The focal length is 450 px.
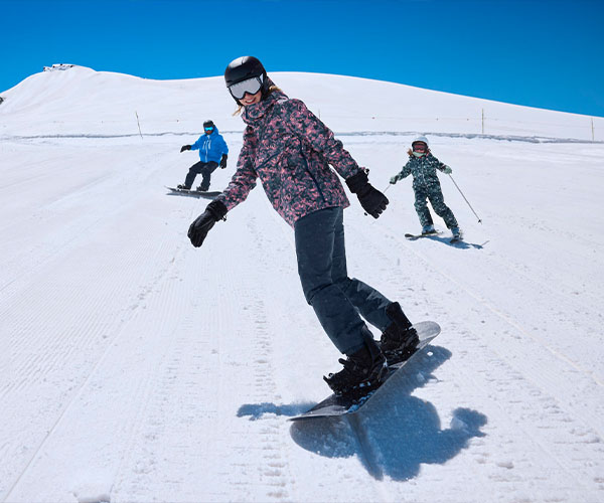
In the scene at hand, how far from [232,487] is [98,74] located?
75.5 m

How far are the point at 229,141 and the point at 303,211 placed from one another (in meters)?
18.9

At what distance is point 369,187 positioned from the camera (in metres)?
2.32

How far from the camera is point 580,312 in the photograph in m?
3.26

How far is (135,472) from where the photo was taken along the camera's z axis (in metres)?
1.81

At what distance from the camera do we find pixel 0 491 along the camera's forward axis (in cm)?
171

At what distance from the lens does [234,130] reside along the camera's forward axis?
25438 mm

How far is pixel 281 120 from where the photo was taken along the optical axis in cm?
222

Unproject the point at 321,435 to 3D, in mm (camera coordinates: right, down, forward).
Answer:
(91, 849, 2072)

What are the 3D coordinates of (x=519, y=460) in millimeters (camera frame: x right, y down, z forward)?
(887, 850, 1824)

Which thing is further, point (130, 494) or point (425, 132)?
point (425, 132)

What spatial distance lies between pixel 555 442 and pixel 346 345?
0.97 meters

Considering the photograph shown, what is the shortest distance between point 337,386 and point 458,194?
6954mm

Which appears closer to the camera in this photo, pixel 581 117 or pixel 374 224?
pixel 374 224

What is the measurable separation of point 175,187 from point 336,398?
8.04 meters

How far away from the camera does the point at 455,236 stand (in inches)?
219

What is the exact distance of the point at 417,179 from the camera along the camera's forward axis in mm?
6133

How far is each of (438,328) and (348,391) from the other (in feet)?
2.82

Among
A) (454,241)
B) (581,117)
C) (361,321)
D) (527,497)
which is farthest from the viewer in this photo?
(581,117)

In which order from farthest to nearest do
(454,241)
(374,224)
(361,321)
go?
(374,224), (454,241), (361,321)

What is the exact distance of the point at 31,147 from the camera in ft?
57.8

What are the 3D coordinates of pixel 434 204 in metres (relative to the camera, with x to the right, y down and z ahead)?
(1.77, -0.63, 6.00)
